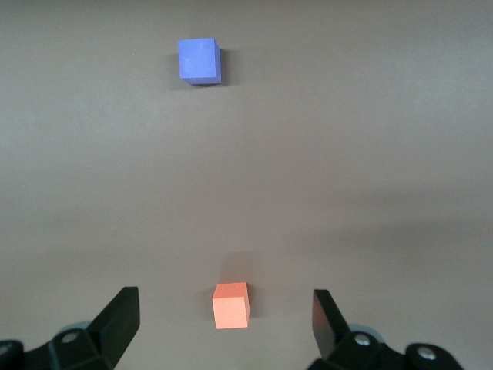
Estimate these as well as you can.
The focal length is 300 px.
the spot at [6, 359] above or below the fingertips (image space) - below
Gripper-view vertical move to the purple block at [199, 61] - up
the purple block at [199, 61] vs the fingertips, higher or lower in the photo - higher
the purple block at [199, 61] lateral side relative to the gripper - left
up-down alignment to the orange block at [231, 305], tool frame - down 21 cm
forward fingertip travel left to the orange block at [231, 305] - 37 cm
